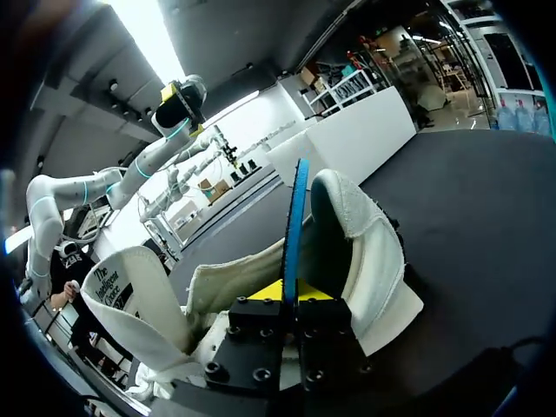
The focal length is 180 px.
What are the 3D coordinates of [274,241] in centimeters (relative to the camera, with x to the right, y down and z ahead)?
(-3.3, 5.5, 35.4)

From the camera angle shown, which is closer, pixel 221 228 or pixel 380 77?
pixel 221 228

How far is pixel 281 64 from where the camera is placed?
3691 mm

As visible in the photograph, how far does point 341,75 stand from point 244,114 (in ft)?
8.612

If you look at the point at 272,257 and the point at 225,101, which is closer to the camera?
the point at 272,257

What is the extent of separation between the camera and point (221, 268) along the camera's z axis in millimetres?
119

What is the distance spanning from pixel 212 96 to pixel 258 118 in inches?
55.33

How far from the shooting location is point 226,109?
12.674 feet

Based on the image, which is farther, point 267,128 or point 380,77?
point 267,128

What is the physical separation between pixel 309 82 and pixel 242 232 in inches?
187.64

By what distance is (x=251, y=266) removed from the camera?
0.427ft

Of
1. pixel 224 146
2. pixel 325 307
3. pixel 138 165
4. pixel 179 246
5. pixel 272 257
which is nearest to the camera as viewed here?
pixel 325 307

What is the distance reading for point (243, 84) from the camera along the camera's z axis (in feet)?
12.456

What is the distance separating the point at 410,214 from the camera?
190 mm

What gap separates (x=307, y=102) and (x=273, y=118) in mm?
1045

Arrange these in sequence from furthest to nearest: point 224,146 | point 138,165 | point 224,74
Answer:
point 224,74 > point 224,146 > point 138,165

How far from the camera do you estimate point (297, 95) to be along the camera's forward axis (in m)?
4.246

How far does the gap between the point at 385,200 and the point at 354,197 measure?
180 mm

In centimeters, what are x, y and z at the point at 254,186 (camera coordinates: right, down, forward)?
(-27.0, -20.5, 133.7)

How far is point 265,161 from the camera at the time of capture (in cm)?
392.9

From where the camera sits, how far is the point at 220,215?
1225 millimetres

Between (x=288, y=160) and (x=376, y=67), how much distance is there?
3061 mm

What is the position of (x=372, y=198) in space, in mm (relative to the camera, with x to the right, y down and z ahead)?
(130, -24, 272)
